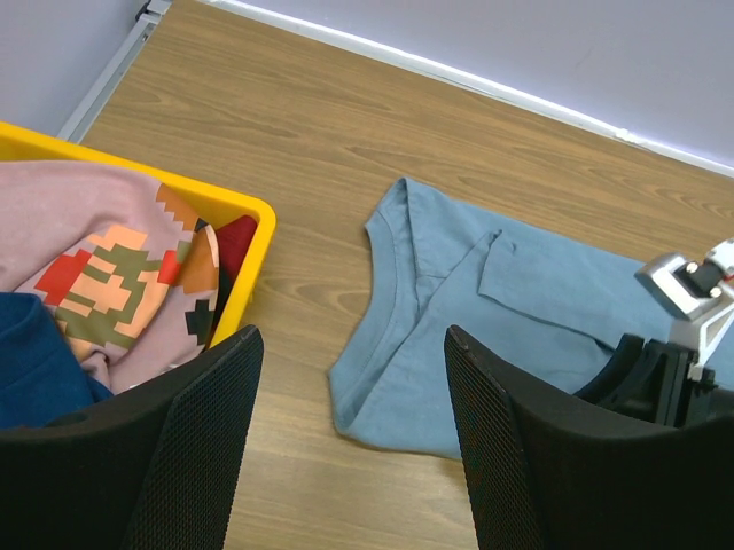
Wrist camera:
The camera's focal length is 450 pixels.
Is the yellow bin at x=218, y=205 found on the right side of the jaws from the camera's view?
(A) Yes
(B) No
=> (B) No
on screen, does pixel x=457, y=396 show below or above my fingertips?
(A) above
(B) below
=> (B) below
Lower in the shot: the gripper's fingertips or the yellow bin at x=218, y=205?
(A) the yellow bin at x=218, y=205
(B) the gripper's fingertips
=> (B) the gripper's fingertips
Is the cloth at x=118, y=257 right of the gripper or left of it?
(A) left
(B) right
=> (A) left
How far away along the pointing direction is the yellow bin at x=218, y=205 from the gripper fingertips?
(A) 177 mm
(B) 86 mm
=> (A) 177 mm
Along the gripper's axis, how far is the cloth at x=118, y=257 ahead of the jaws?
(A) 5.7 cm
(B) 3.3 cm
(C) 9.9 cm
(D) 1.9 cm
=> (C) 9.9 cm
